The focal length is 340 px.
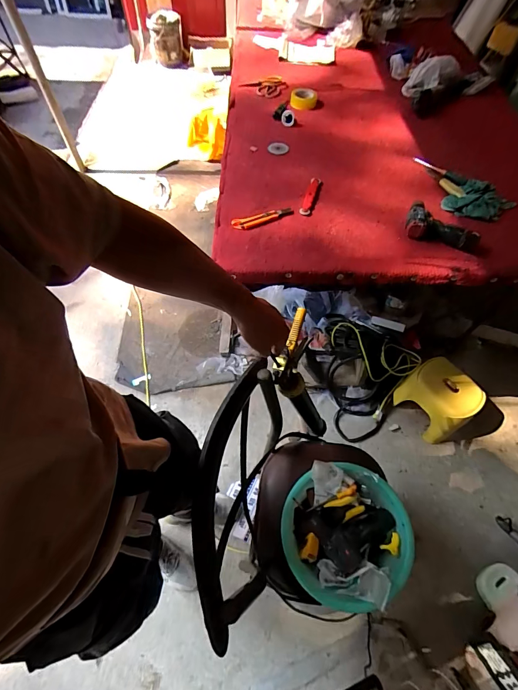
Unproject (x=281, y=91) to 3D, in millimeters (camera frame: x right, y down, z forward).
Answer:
(98, -1132, 1496)

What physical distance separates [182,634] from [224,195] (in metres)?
1.498

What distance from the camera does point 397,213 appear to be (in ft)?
3.517

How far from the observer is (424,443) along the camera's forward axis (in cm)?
153.5

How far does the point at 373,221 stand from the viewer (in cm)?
105.3

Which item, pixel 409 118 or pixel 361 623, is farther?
pixel 409 118

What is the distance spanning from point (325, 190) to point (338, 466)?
2.962ft

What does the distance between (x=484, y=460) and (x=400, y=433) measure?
1.241ft

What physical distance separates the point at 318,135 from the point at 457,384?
3.846ft

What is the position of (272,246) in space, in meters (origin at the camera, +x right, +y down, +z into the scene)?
(0.039, -0.290, 0.989)

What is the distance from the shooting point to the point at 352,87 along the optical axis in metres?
1.586

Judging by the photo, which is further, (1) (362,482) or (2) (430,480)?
(2) (430,480)

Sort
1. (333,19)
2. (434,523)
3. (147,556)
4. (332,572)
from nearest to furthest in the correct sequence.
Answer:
1. (147,556)
2. (332,572)
3. (434,523)
4. (333,19)

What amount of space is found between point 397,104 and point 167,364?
5.305 feet

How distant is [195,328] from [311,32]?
173.8 cm

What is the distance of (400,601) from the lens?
121.6 centimetres

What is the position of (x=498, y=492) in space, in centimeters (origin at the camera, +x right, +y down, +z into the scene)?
(102.0, 63.0, 143.2)

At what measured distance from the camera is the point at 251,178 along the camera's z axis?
3.847 ft

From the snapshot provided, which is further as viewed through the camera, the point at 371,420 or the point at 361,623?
the point at 371,420

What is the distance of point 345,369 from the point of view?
1584 millimetres

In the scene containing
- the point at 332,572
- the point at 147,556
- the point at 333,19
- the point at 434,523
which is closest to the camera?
the point at 147,556

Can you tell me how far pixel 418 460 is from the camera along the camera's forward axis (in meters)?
1.499

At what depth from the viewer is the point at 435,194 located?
114.8 cm
